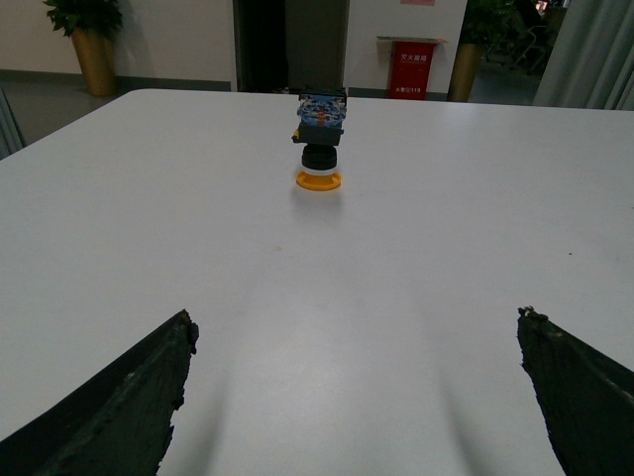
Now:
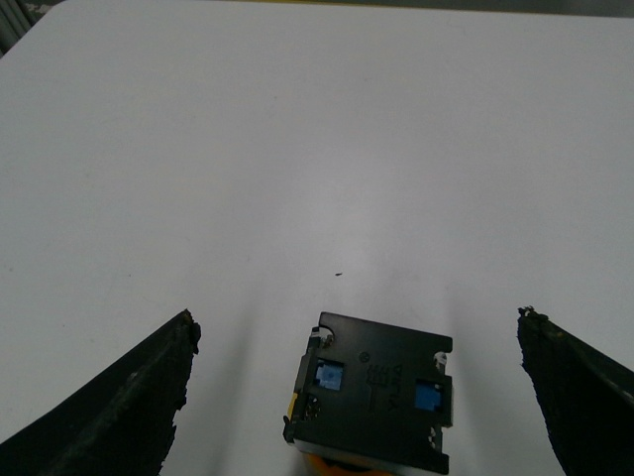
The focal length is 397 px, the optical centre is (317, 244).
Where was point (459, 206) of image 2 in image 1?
[360, 143]
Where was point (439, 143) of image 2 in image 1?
[350, 129]
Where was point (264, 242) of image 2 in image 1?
[267, 150]
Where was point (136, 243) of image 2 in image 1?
[201, 150]
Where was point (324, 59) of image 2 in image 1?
[288, 108]
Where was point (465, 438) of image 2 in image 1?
[364, 185]
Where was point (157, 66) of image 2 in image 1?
[195, 109]
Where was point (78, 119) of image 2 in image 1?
[156, 122]
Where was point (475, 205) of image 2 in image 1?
[367, 143]
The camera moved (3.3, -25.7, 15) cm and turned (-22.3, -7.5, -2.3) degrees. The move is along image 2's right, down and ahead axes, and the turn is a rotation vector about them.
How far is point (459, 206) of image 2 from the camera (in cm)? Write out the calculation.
Same point in image 1: (360, 143)
Lens distortion: small
Without the rotation = (360, 143) rotated by (22.3, 7.5, 2.3) degrees = (438, -53)
Shift in y = -53 − 206 = -259 px
Pixels from centre = -53 − 244 = -297 px
Depth = (focal length × move down − pixels from centre × move ahead) / shift = (397 × (-25.7) − (-297) × 15) / (-259) = (-10202.9 − (-4455)) / (-259) = -5747.9 / (-259) = 22.2 cm
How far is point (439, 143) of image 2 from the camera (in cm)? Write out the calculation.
Same point in image 1: (350, 129)
Lens distortion: small
Without the rotation = (350, 129) rotated by (22.3, 7.5, 2.3) degrees = (427, -74)
Shift in y = -74 − 143 = -217 px
Pixels from centre = -74 − 244 = -318 px
Depth = (focal length × move down − pixels from centre × move ahead) / shift = (397 × (-25.7) − (-318) × 15) / (-217) = (-10202.9 − (-4770)) / (-217) = -5432.9 / (-217) = 25.0 cm
